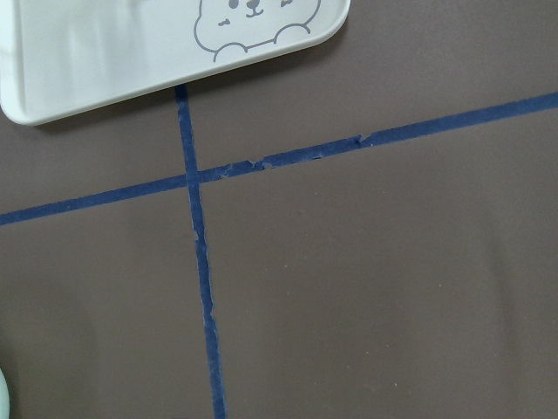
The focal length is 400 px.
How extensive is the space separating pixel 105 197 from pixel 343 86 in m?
0.210

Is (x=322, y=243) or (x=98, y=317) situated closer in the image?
(x=322, y=243)

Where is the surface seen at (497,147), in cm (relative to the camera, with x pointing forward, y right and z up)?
(26.7, 14.4, 4.1)

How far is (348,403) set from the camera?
0.272m

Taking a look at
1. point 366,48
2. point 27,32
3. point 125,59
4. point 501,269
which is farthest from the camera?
point 27,32

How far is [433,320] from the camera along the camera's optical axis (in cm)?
26.5

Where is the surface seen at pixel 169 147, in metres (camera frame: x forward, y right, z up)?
(0.324, -0.089, 0.048)

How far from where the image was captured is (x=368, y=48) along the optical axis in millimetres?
295

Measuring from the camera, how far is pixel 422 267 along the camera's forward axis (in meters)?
0.271

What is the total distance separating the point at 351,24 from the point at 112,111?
0.207 metres

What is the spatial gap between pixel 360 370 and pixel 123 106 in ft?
0.910

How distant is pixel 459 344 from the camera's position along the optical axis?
0.260 metres

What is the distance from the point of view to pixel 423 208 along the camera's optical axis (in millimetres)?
274

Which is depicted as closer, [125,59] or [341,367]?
[341,367]

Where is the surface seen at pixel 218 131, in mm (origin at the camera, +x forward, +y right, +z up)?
(316, -48, 60)

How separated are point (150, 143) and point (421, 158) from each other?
21.0 cm

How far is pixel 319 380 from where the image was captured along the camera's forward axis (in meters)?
0.278

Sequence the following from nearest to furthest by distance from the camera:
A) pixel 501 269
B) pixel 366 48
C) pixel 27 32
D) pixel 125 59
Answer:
pixel 501 269 → pixel 366 48 → pixel 125 59 → pixel 27 32

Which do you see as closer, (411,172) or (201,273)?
(411,172)

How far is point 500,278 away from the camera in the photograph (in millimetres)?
259

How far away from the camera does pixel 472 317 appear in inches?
10.25

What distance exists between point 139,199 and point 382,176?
19.1cm

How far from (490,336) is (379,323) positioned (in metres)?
0.069
